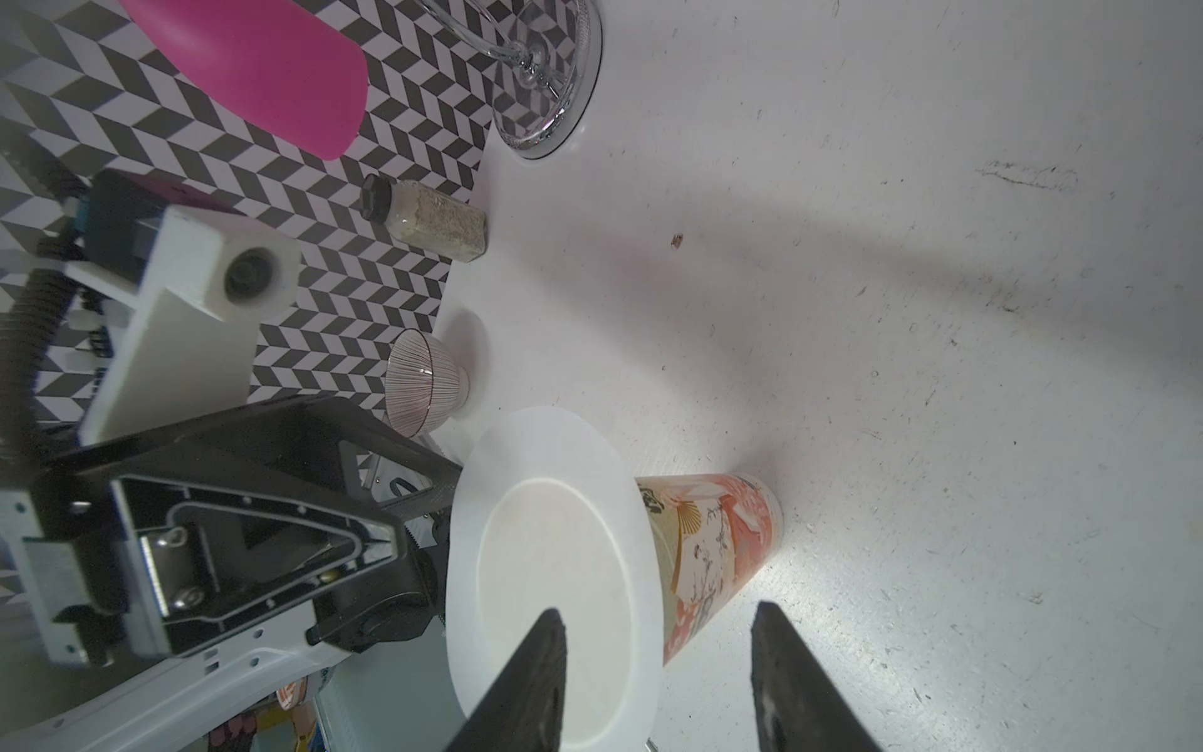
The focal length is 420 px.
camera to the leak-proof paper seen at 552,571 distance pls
About 141 millimeters.
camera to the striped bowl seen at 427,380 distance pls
About 479 millimeters.
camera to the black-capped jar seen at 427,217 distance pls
About 415 millimeters.
